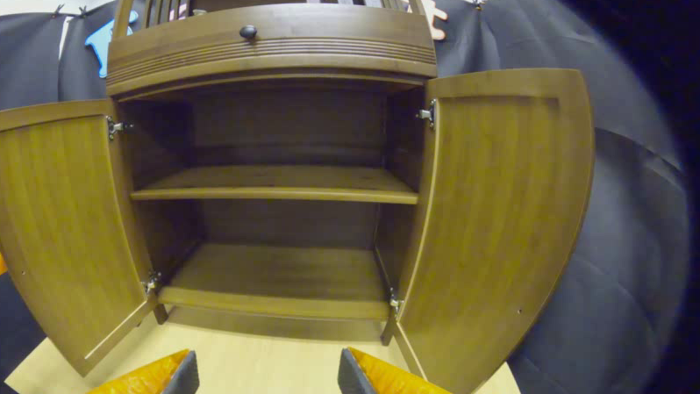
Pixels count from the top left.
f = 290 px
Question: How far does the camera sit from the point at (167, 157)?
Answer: That's 56.4 cm.

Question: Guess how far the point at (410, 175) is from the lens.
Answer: I'd say 54.9 cm.

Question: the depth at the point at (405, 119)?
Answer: Estimated at 56.8 cm.

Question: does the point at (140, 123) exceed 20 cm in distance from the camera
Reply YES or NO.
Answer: YES

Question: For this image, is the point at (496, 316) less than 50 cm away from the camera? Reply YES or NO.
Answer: YES

